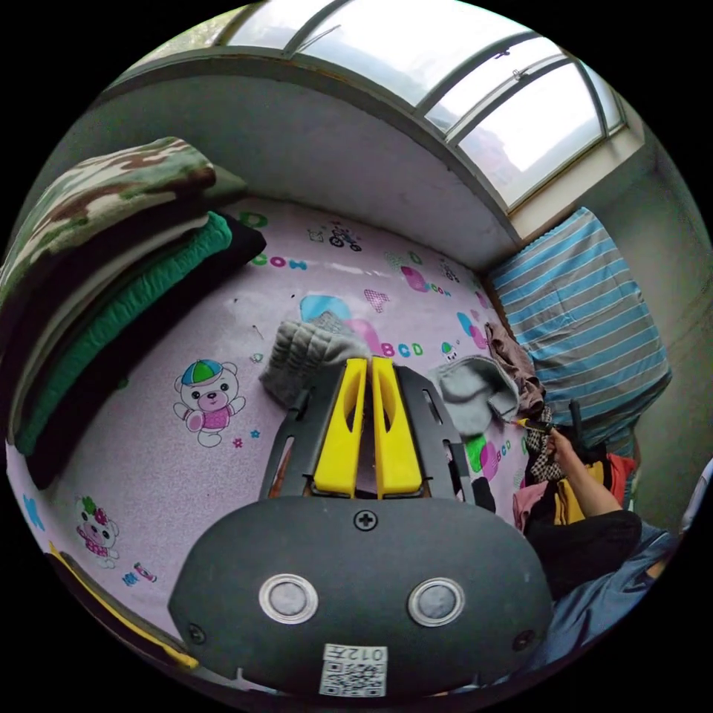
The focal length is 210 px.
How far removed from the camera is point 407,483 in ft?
0.20

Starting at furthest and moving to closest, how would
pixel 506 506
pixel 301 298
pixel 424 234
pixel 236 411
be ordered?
1. pixel 424 234
2. pixel 506 506
3. pixel 301 298
4. pixel 236 411

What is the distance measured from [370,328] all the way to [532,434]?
1.07 m

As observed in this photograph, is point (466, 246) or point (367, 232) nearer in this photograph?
point (367, 232)

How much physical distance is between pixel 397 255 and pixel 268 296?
0.63 metres

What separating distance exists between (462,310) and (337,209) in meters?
0.75

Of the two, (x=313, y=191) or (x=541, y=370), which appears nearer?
(x=313, y=191)

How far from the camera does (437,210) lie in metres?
0.83

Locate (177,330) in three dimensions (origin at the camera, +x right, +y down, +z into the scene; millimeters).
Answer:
(-353, -62, 313)

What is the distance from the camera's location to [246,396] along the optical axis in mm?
348

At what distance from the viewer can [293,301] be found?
0.48 m

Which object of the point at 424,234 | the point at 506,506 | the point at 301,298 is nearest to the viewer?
the point at 301,298

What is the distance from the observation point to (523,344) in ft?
3.79

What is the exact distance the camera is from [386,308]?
64.2 centimetres

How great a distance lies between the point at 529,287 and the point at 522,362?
53.7 cm

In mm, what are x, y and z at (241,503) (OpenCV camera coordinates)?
(-196, 233, 269)

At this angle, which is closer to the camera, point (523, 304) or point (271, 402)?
point (271, 402)

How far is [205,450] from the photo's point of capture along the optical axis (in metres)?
0.28

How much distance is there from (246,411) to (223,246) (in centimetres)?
30.6

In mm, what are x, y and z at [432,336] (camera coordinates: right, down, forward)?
(263, -93, 719)

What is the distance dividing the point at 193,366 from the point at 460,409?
2.339 ft

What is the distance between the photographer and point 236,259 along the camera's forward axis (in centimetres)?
36.7

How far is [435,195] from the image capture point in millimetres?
748
